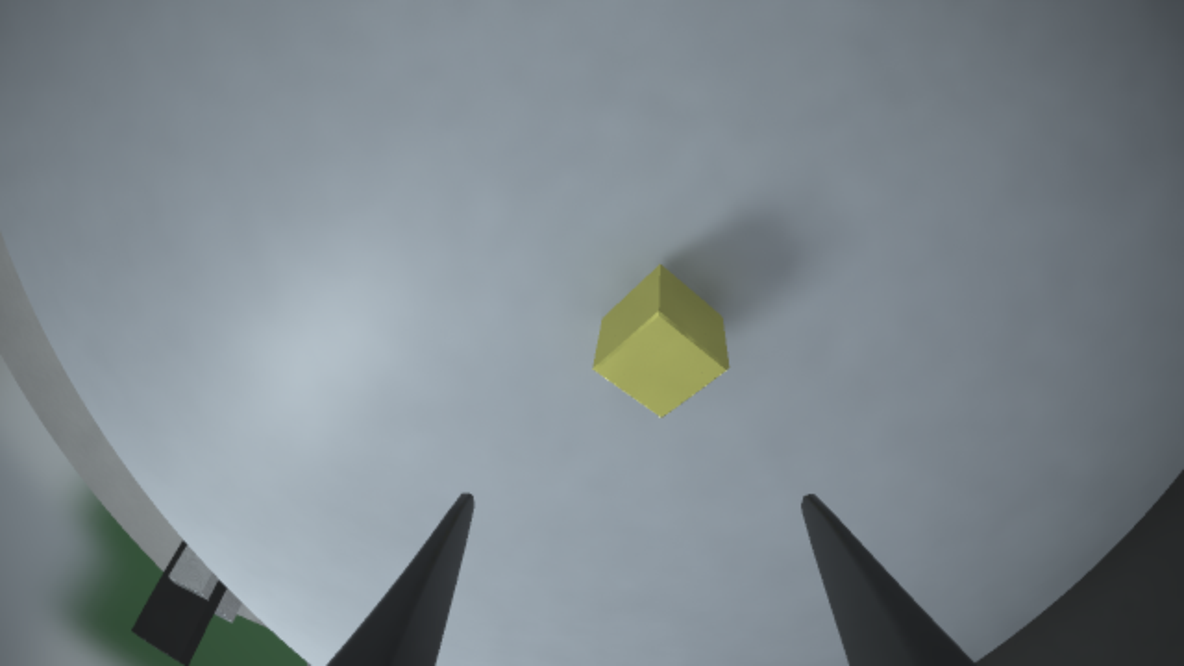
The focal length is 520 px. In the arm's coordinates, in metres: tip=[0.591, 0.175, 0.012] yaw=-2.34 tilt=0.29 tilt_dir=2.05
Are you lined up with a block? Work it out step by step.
Block: at (661, 343)
Where the gripper would land: (651, 361)
Error right in the picture ≈ 0.003 m
Error up in the picture ≈ 0.008 m
Picture right, in the arm's axes = (cos(yaw), sin(yaw)) = (cos(-2.34), sin(-2.34)) = (-0.696, -0.718)
Picture up, in the arm's axes = (-sin(yaw), cos(yaw)) = (0.718, -0.696)
Move = error right × picture right + error up × picture up = 0.003 × (-0.696, -0.718) + 0.008 × (0.718, -0.696) = (0.004, -0.008) m
Target = tip + move = (0.591, 0.175) + (0.004, -0.008) = (0.595, 0.167) m
Distance to move = √(0.004² + (-0.008)²) = 0.009 m
Lined up (within 0.02 m)? 0.009 < 0.02, so yes
